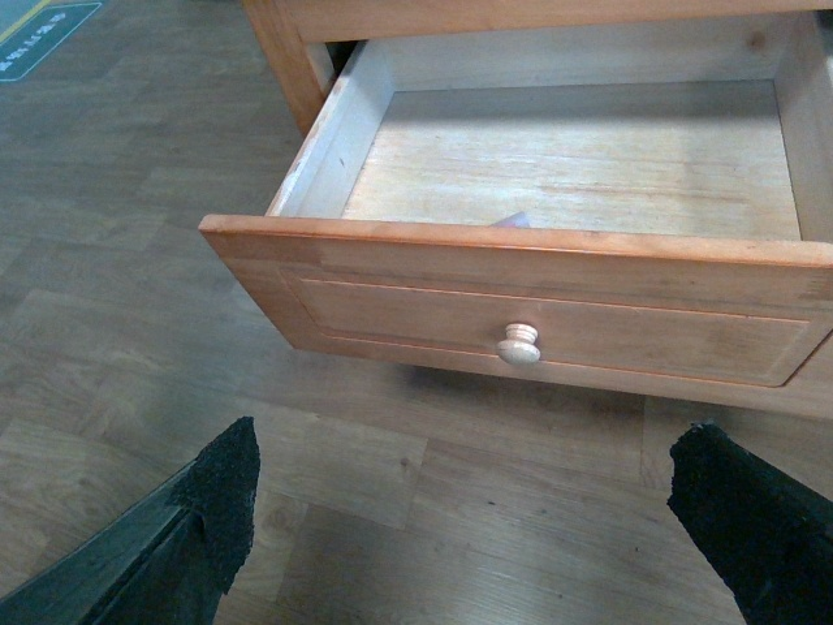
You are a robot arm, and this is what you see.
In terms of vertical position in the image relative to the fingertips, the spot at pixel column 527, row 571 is further down.
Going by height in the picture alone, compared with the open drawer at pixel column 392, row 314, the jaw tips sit lower.
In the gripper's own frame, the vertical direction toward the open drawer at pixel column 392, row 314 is down.
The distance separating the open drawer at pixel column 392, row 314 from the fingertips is 22.3 centimetres.
